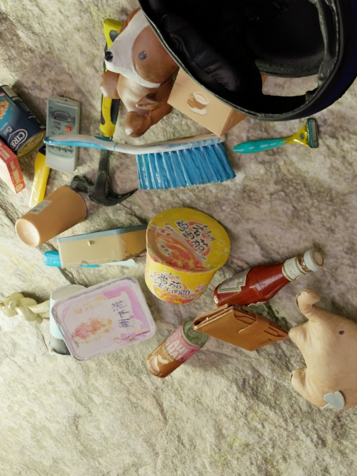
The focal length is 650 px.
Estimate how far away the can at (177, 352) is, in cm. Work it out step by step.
Opposite edges: (151, 373), (197, 330)
Real size across the view ~ 12.0 cm
Size in the image = sqrt((197 - 151)**2 + (373 - 330)**2) = 63 px
Distance = focal length * real size / size in the image = 650 * 12.0 / 63 = 123.8 cm
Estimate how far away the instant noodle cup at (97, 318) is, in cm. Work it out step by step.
Opposite edges: (61, 333), (146, 302)
Real size across the view ~ 17.3 cm
Size in the image = sqrt((146 - 61)**2 + (333 - 302)**2) = 90 px
Distance = focal length * real size / size in the image = 650 * 17.3 / 90 = 124.9 cm
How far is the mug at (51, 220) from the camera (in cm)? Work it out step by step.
Opposite edges: (17, 234), (82, 197)
Real size across the view ~ 13.7 cm
Size in the image = sqrt((82 - 17)**2 + (234 - 197)**2) = 75 px
Distance = focal length * real size / size in the image = 650 * 13.7 / 75 = 118.7 cm
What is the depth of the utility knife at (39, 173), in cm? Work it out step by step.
Opposite edges: (44, 146), (37, 203)
Real size across the view ~ 10.9 cm
Size in the image = sqrt((44 - 37)**2 + (203 - 146)**2) = 57 px
Distance = focal length * real size / size in the image = 650 * 10.9 / 57 = 124.3 cm
